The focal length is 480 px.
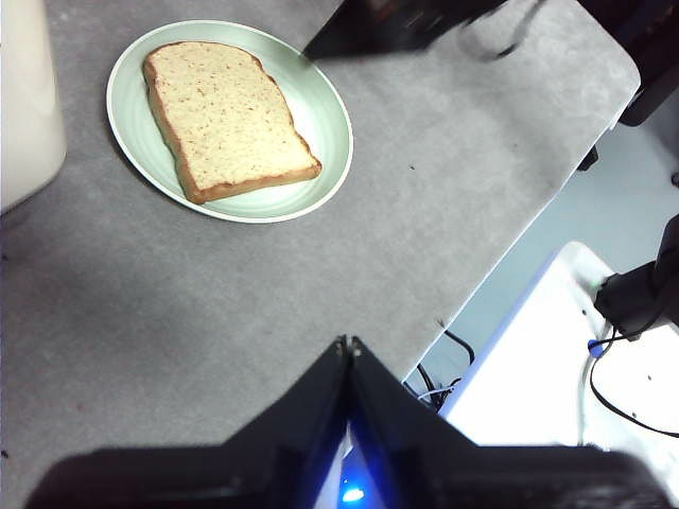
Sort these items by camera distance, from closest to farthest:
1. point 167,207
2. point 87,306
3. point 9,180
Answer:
1. point 9,180
2. point 87,306
3. point 167,207

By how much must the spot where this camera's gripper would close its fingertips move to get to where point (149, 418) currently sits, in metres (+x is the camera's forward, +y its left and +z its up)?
(0.175, 0.126, -0.077)

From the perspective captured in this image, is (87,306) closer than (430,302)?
Yes

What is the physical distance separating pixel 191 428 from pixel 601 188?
1840 mm

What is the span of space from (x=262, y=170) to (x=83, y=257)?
0.480 feet

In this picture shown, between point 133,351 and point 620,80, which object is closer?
point 133,351

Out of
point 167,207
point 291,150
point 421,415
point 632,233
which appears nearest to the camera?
point 421,415

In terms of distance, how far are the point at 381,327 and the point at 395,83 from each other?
0.281 metres

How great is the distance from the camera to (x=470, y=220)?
0.488 m

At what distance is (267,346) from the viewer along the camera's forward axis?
0.356 metres

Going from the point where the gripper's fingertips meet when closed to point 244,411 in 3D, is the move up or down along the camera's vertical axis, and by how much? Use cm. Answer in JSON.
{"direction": "down", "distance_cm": 8.1}

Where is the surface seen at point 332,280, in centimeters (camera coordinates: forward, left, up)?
(39.9, 1.2, -2.1)

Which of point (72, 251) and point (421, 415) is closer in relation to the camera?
point (421, 415)

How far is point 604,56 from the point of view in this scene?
72.6 cm

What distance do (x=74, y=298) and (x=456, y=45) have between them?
20.03 inches

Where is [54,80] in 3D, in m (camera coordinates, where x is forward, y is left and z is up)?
(0.272, 0.165, 0.099)

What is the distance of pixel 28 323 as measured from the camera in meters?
0.303

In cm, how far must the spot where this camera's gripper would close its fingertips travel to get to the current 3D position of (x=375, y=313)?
27.1

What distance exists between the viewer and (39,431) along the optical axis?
0.284 m

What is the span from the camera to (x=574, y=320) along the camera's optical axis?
0.477m

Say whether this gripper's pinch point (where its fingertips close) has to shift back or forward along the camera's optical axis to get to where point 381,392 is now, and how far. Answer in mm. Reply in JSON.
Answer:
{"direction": "back", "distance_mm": 36}

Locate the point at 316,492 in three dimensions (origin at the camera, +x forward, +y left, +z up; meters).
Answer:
(0.084, 0.005, -0.042)

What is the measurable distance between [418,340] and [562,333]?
0.519 feet

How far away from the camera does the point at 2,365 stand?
289 millimetres

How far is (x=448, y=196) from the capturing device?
0.489 metres

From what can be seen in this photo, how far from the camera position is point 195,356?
33.3 cm

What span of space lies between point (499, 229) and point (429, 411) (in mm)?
436
